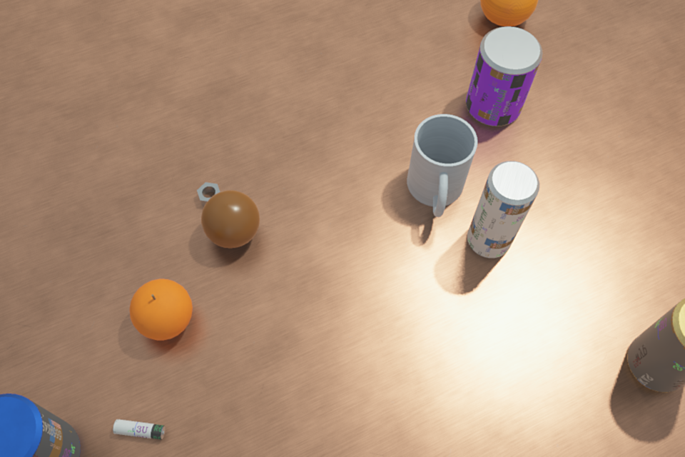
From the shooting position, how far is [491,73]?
0.811m

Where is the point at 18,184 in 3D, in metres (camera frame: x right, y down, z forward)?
(-0.401, -0.054, 0.846)

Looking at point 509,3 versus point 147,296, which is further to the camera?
point 509,3

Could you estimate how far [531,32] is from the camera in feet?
3.182

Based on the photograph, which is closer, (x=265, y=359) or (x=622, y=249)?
(x=265, y=359)

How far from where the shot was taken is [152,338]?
727mm

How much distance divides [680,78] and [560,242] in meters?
0.321

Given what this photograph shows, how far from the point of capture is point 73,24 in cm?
96.9

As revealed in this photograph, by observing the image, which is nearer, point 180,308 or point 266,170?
point 180,308

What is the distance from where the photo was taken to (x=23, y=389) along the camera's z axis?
0.729m

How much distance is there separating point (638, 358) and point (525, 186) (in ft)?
0.722

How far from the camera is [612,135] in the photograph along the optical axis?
0.889m

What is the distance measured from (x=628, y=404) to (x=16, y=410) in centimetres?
60.8

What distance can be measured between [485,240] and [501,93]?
191 millimetres

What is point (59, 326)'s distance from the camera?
76.1 cm

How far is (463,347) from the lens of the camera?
754mm

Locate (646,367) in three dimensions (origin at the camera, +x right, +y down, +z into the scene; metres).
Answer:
(0.315, 0.144, 0.708)
